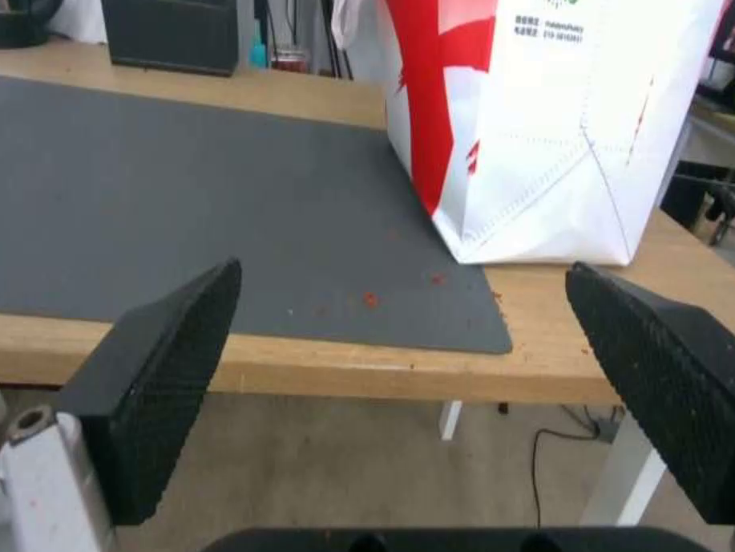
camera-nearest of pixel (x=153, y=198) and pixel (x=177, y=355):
pixel (x=177, y=355)
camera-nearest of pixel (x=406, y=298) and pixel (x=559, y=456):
pixel (x=406, y=298)
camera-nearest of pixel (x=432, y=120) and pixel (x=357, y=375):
pixel (x=357, y=375)
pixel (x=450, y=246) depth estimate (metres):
0.327
